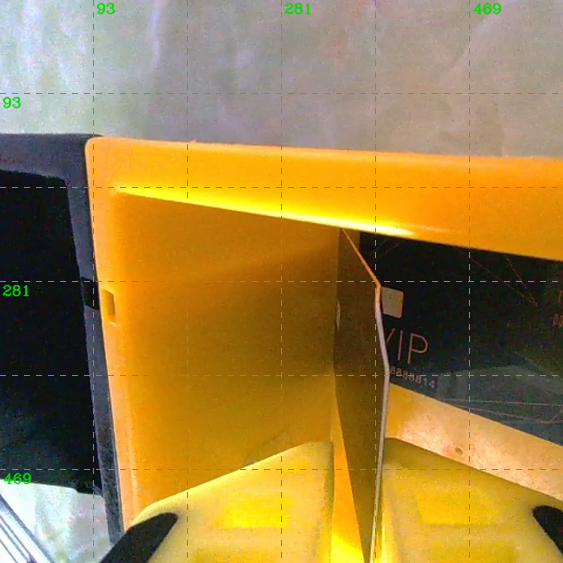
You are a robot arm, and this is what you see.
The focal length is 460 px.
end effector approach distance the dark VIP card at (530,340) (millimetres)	32
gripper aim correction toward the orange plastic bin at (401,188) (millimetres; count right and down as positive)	[+5, -60]
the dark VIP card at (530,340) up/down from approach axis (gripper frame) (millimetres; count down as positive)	-9
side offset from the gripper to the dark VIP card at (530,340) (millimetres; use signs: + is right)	+46
